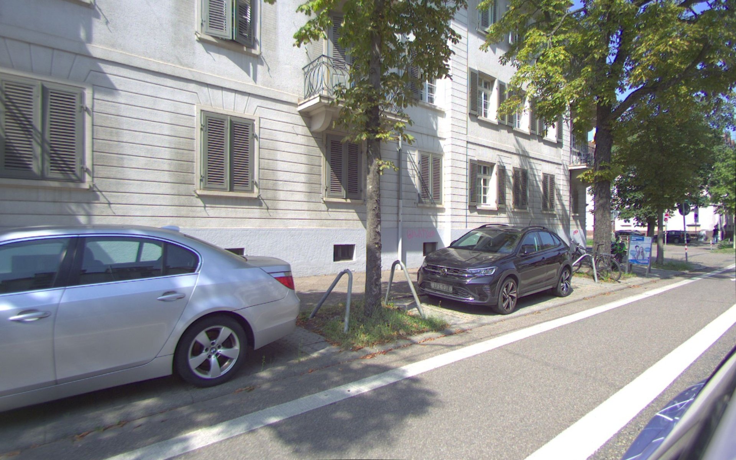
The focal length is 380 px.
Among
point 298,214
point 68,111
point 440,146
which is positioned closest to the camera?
point 68,111

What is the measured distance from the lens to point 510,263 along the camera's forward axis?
6.74 meters

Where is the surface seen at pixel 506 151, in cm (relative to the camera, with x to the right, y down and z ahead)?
(590, -292, 1562)

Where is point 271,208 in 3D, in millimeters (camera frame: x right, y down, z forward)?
(-2276, -410, 9480)

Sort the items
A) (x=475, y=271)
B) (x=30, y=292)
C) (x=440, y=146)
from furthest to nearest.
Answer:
(x=440, y=146) → (x=475, y=271) → (x=30, y=292)

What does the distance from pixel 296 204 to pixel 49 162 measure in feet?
16.4

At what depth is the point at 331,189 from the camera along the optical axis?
10.5m

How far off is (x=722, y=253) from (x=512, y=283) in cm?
2425

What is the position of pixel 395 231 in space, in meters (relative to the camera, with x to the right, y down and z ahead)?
(1.02, 0.17, 12.05)

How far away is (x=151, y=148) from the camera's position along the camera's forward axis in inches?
308

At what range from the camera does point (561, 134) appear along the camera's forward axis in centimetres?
1847

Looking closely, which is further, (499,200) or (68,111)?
(499,200)

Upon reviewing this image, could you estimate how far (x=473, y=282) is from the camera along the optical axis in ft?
21.5

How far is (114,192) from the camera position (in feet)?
24.3

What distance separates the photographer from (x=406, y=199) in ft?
40.5

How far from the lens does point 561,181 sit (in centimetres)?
1859

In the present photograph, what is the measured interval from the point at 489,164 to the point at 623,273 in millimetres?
5972

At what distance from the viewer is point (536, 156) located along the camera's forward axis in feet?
56.1

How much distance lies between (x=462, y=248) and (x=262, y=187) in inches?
195

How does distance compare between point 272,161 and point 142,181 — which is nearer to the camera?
point 142,181

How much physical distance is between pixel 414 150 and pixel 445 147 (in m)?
1.56

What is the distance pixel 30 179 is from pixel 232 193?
11.6ft

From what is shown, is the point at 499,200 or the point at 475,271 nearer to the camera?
the point at 475,271
